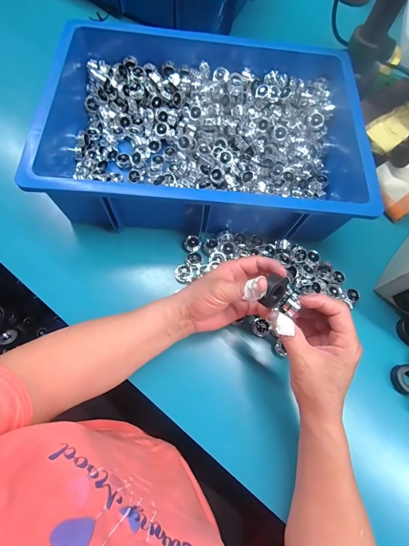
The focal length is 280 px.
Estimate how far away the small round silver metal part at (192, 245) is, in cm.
41.5
